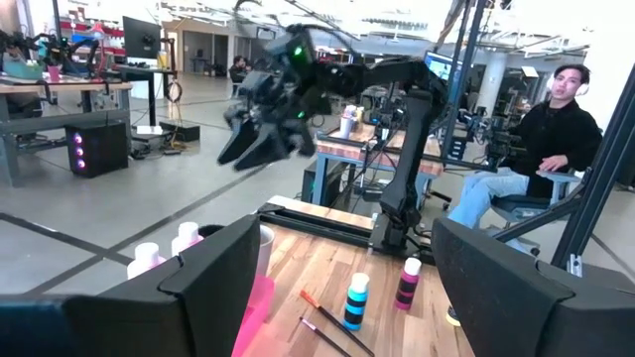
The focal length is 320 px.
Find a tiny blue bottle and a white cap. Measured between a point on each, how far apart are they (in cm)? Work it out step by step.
Tiny blue bottle: at (358, 289), depth ≈ 53.6 cm
White cap: at (413, 263), depth ≈ 60.7 cm
Difference across the image ≈ 11.5 cm
Depth difference = 60.7 - 53.6 = 7.1 cm
Total distance = √(difference across the image² + depth difference²) = √(11.5² + 7.1²) = 13.5 cm
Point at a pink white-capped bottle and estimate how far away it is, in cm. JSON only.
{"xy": [149, 259], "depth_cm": 42.4}
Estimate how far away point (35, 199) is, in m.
2.639
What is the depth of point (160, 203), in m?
2.868
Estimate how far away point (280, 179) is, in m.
3.823
